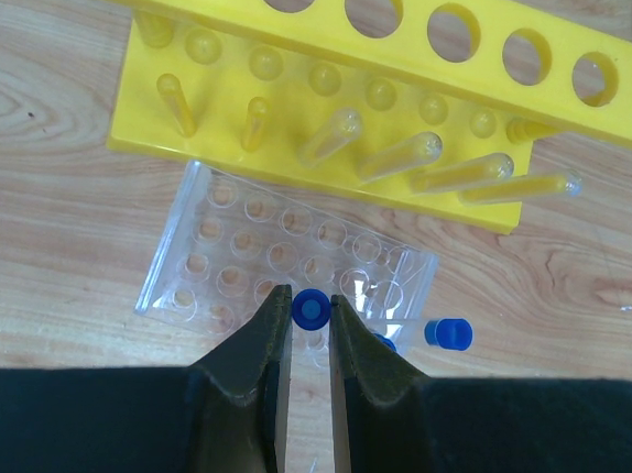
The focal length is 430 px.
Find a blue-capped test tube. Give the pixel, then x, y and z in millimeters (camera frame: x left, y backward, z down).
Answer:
[309, 311], at (2, -141, 25)

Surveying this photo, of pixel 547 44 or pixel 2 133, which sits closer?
pixel 547 44

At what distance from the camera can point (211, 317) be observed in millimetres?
232

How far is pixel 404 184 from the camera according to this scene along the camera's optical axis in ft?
0.785

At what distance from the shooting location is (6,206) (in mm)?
211

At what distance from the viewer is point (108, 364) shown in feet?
0.727

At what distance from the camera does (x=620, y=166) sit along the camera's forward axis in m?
0.287

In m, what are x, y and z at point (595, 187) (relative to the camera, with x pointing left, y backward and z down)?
(-0.184, -0.282, -0.032)

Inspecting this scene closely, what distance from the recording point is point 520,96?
0.542 feet

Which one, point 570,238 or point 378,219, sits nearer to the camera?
point 378,219

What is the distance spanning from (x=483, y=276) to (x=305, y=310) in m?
0.165

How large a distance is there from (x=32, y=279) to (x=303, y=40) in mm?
178

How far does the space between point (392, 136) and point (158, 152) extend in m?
0.124

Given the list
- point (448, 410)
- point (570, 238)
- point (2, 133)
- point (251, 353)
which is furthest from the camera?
point (570, 238)

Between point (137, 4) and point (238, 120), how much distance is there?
82mm

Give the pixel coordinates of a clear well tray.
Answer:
(285, 262)

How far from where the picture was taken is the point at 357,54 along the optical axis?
15.2 cm

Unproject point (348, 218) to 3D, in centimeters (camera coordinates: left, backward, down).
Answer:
(-1.9, -24.8, -1.0)

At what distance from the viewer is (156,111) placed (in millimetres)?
212
